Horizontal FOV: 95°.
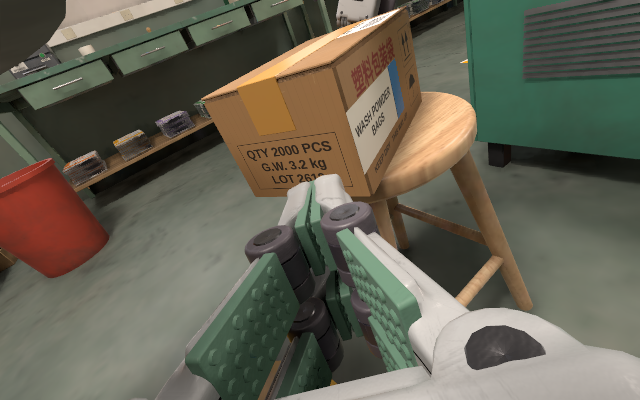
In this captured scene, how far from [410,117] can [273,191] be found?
0.679ft

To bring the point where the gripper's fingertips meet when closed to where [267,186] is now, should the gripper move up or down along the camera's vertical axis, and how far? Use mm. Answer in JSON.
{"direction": "up", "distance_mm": 35}

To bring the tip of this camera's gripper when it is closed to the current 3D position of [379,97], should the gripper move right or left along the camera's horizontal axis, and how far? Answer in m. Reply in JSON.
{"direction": "right", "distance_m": 0.055}

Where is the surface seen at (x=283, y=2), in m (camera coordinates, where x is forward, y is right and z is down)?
(2.214, -0.275, -1.488)

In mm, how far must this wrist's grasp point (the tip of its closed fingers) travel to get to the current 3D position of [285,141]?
184

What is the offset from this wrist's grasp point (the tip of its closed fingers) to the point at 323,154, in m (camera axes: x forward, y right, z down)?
(0.152, -0.002, -0.062)

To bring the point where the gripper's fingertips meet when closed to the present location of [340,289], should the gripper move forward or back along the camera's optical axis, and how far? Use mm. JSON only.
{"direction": "back", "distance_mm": 23}

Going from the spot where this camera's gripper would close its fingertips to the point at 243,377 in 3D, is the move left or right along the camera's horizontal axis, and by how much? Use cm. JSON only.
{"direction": "left", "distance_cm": 2.1}

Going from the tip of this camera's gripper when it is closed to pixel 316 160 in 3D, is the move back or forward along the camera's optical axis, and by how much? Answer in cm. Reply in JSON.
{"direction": "forward", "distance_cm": 16.1}

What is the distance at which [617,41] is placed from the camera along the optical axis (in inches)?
23.09

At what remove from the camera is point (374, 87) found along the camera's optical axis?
287mm

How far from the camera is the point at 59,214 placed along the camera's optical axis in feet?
4.47

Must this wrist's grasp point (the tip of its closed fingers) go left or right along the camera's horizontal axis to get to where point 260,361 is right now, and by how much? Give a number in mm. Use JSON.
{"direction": "left", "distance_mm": 18}

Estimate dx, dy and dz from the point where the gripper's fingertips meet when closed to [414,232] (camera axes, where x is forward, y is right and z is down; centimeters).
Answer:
(73.7, 27.3, 7.7)

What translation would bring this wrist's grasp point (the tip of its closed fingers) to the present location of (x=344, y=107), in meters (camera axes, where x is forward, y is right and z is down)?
(0.113, 0.015, -0.094)

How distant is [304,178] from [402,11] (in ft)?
0.83

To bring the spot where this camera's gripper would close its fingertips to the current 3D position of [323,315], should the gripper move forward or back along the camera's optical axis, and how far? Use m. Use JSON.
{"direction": "back", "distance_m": 0.032}

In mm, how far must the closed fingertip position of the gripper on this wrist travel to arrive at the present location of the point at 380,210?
229

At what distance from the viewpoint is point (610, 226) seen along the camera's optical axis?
2.201 ft

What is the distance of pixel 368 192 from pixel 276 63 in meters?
0.19
